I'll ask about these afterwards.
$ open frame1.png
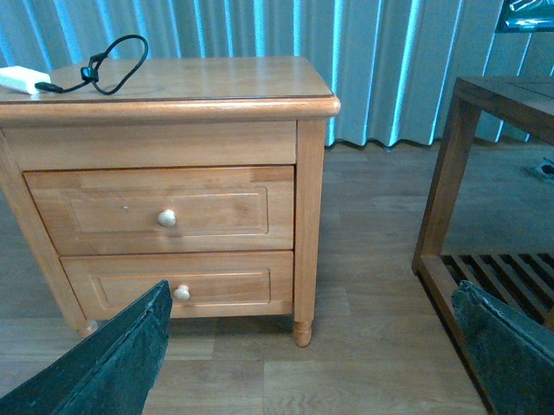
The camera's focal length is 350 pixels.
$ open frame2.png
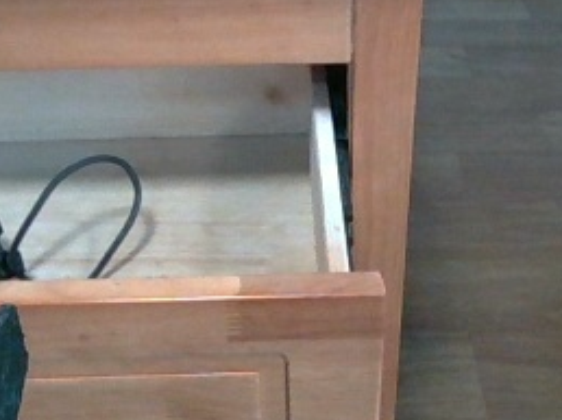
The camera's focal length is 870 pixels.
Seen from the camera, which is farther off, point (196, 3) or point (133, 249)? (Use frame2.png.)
I think point (133, 249).
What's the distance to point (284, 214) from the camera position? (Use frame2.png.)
It's 545 mm away.
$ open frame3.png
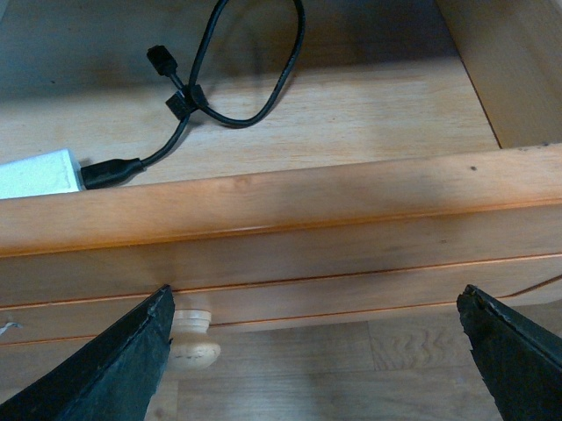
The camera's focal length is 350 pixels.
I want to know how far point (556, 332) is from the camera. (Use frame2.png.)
868 mm or so.
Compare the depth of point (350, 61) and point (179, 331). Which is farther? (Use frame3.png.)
Point (350, 61) is farther.
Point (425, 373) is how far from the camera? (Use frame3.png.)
411 mm from the camera.
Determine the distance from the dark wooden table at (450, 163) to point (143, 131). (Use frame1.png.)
Around 585 mm, point to point.
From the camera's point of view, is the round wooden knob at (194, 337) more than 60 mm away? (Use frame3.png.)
yep
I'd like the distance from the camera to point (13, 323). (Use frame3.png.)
Somewhere near 114 mm.
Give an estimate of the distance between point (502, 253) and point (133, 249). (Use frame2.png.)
Straight line: 553 mm.
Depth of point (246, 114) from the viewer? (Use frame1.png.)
Roughly 421 mm.
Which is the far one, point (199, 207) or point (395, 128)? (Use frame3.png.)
Probably point (395, 128).
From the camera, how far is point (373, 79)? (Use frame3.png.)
About 237 mm from the camera.
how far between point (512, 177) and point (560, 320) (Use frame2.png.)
About 255 mm, straight-line.
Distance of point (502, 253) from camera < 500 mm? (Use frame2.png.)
nope
